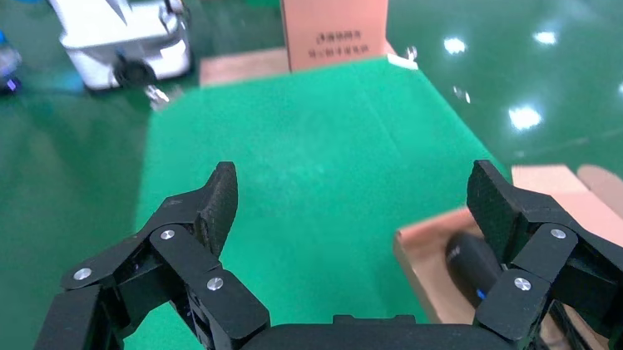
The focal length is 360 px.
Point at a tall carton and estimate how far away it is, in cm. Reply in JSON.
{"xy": [334, 1], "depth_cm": 127.9}
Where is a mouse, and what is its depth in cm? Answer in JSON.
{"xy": [468, 263], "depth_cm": 43.4}
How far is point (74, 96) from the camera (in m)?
1.945
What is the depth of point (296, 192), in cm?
58.4
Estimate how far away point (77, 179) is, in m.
1.531
